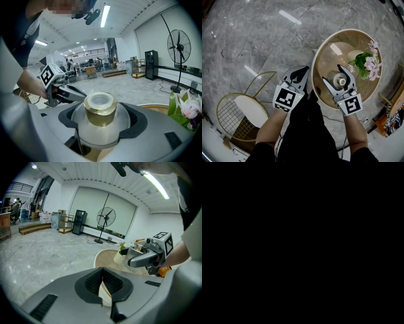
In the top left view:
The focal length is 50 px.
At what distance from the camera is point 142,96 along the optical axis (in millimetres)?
773

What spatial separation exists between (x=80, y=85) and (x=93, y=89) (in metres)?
0.89

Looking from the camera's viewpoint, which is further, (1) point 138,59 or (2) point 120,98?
(1) point 138,59

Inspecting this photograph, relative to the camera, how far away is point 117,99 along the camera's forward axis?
0.90m

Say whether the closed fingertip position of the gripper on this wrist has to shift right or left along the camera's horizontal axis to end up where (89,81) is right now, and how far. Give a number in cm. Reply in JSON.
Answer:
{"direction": "left", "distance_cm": 65.8}

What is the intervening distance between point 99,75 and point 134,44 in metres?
2.95

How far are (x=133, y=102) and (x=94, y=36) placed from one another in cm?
392.3

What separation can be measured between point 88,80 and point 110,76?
135.6 centimetres

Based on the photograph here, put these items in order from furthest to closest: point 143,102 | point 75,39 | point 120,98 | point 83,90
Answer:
point 75,39 → point 83,90 → point 120,98 → point 143,102

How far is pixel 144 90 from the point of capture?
0.94 metres

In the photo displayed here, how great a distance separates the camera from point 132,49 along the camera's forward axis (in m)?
2.30

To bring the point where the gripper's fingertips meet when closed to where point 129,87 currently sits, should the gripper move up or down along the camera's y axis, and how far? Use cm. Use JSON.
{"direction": "down", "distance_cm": 17.3}

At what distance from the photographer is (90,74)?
10.085 feet

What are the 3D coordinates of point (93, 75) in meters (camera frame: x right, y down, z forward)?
(-0.524, -0.237, 3.116)

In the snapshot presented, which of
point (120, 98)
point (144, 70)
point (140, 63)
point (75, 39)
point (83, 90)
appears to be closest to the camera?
point (120, 98)

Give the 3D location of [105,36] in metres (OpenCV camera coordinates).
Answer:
(0.238, -2.971, 2.697)

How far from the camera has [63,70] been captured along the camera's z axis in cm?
316.8

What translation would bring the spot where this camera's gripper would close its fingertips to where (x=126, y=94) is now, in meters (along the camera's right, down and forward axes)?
(0.594, 0.287, 0.895)

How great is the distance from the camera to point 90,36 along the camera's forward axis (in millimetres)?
2512

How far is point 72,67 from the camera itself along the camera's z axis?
3.39 m

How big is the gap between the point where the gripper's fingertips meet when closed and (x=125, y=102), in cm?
89.9

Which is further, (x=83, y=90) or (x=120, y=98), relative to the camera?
(x=83, y=90)

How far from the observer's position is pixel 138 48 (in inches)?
77.68

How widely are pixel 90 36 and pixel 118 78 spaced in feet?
10.52

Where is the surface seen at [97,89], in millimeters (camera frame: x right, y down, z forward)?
(-133, 328, 1497)

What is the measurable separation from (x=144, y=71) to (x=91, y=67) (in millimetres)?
2836

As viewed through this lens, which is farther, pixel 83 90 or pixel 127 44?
pixel 127 44
